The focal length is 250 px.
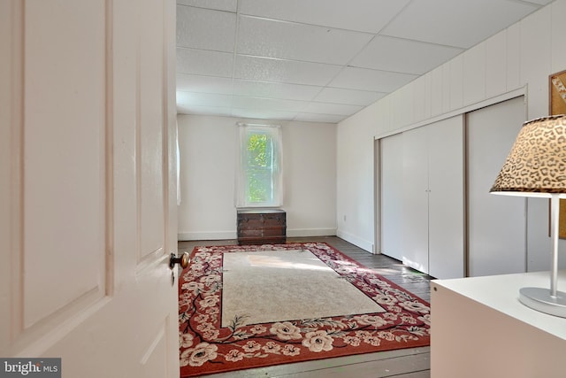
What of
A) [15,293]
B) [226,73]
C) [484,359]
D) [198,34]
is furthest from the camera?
[226,73]

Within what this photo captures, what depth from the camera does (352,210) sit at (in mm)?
4797

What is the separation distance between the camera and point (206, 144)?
16.3 ft

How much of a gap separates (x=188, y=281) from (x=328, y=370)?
1896 millimetres

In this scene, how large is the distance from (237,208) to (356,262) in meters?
2.57

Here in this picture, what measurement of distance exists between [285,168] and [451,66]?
3.32 metres

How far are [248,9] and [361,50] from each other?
1.16 meters

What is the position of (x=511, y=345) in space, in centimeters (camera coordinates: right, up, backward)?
(82, -56, -90)

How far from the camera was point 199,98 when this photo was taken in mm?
3938

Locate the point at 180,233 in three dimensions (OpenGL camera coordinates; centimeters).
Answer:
(-196, -85, -481)

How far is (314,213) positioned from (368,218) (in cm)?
145

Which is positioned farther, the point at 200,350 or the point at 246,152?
the point at 246,152

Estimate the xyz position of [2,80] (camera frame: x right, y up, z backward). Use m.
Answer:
(-0.32, 0.13, -0.29)

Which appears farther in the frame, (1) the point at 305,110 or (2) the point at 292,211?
(2) the point at 292,211

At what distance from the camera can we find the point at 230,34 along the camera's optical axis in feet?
7.32

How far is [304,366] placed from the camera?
1.53 meters

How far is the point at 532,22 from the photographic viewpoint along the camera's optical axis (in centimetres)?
192

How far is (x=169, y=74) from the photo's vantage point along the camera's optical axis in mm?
876

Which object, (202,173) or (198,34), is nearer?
(198,34)

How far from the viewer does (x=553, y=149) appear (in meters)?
0.87

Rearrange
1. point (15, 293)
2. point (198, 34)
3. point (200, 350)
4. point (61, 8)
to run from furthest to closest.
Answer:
1. point (198, 34)
2. point (200, 350)
3. point (61, 8)
4. point (15, 293)

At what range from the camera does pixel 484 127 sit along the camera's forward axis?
2396 mm

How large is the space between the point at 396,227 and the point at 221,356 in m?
2.94
